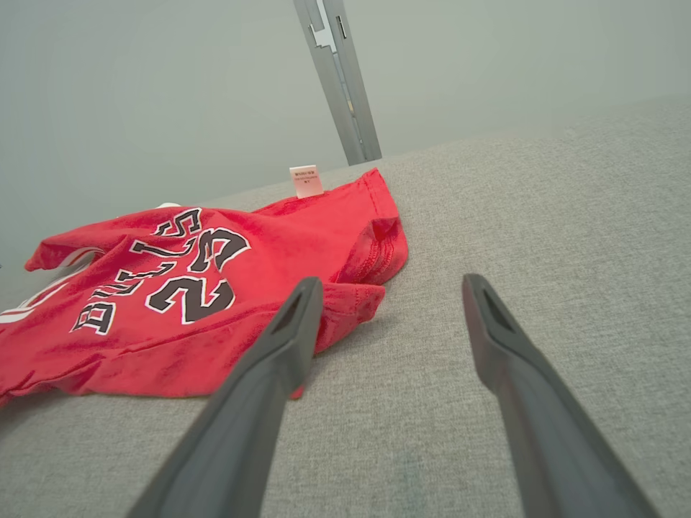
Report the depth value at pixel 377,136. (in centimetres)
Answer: 71.9 centimetres.
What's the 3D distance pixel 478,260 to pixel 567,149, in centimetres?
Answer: Straight line: 17.5 centimetres.
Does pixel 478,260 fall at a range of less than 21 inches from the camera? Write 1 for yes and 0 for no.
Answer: 1
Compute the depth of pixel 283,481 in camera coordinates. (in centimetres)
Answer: About 16.7 centimetres.
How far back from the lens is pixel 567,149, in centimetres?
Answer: It's roughly 30.7 centimetres from the lens.
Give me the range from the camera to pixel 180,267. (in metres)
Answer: Looks like 0.312 metres.
